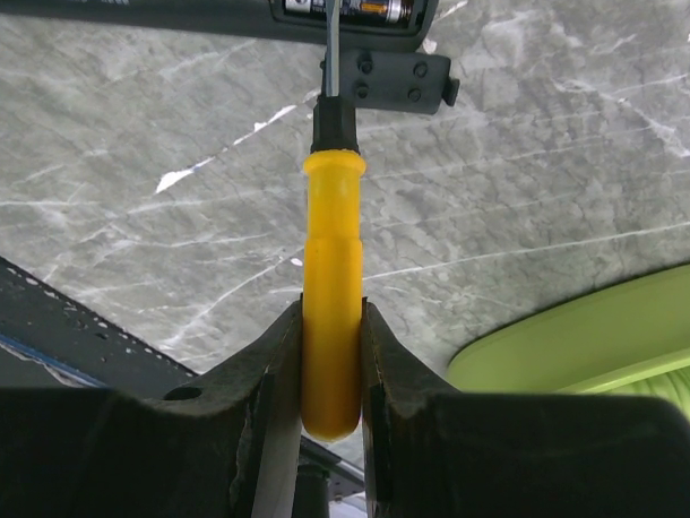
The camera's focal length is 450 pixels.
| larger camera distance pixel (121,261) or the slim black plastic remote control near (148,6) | pixel (121,261) |
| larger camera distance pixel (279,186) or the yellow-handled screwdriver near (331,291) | pixel (279,186) |
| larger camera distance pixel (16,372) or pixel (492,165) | pixel (16,372) |
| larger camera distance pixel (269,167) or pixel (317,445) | pixel (317,445) |
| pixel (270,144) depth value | 21.8 cm |
